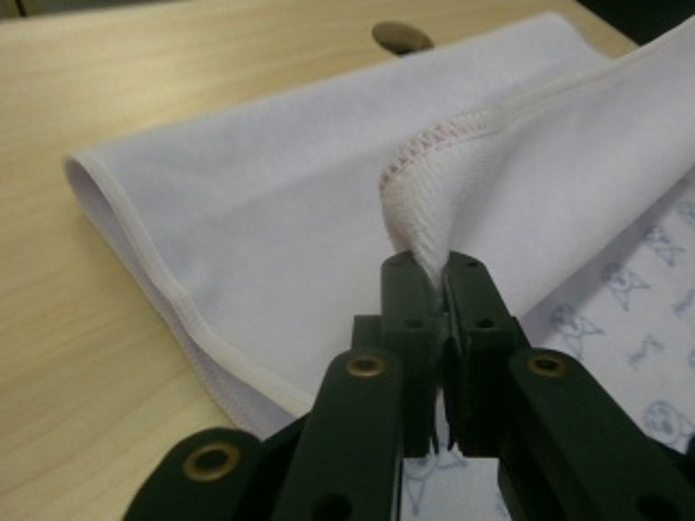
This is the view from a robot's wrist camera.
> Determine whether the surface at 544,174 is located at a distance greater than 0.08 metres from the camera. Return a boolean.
true
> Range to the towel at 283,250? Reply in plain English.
Around 0.215 metres.
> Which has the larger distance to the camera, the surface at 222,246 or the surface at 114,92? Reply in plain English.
The surface at 114,92 is more distant.
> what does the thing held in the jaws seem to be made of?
soft white fabric
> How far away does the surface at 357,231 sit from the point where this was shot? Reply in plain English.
It's roughly 0.230 metres from the lens.
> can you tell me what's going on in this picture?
a dark two-jaw gripper is pinching the edge of something pale and folded and holding it up. part of it lies folded over on the left, and a side with little blue cartoon drawings shows on the right.
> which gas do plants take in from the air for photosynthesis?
carbon dioxide
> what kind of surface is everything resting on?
a light wood-look tabletop
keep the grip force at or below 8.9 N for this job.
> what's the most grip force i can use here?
you can use up to 8.9 N.
